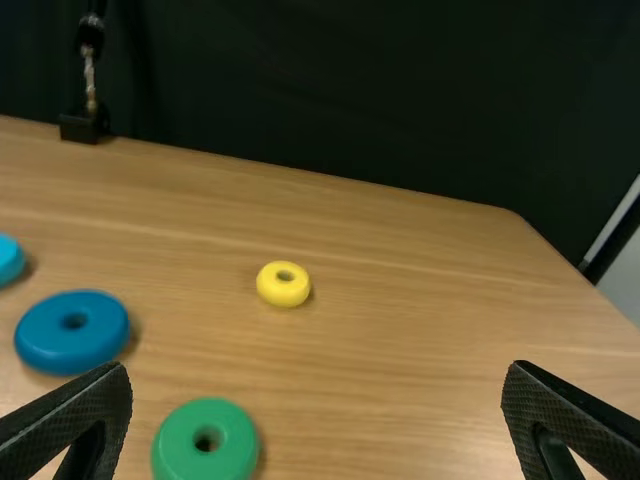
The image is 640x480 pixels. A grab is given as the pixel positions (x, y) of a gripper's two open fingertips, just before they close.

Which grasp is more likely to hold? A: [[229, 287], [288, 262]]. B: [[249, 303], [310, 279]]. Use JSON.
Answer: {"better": "B", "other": "slips"}

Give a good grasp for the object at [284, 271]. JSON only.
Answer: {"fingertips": [[244, 282], [319, 299]]}

